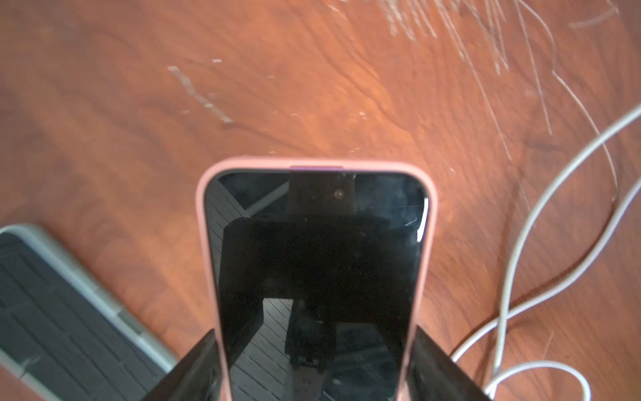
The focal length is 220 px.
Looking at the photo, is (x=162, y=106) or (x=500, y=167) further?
(x=500, y=167)

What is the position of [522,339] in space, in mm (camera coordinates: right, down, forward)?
(184, 112, 199)

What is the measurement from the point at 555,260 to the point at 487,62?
169mm

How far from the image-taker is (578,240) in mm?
196

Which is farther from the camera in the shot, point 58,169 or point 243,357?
point 58,169

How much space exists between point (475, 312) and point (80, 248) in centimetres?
31.6

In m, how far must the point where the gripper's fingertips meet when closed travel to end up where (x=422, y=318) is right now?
0.136

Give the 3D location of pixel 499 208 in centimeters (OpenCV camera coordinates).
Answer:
(15.4, 0.2, 18.8)

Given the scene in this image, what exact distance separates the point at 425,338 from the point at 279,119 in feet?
0.499

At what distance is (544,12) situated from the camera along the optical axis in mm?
179

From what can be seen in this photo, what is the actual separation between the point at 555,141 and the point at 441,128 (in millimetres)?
101

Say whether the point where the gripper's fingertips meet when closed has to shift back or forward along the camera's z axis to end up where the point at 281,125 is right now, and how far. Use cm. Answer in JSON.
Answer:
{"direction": "forward", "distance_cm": 7.4}

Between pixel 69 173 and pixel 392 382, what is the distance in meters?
0.232

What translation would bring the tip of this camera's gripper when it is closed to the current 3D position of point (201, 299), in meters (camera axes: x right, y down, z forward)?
(-0.088, 0.017, 0.077)

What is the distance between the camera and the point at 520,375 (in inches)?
7.92

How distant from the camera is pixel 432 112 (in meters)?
0.177

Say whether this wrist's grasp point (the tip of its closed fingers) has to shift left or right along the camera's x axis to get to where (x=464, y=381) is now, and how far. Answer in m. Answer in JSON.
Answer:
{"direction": "right", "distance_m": 0.042}

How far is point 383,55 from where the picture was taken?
17.1 centimetres

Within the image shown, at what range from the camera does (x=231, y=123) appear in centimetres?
16.6

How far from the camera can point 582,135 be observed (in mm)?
189

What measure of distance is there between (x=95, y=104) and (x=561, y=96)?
1.179 feet

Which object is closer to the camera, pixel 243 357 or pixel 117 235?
pixel 243 357

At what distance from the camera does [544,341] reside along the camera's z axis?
201 mm

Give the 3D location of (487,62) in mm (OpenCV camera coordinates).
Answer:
(136, -106, 178)

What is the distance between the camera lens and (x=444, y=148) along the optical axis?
0.592ft
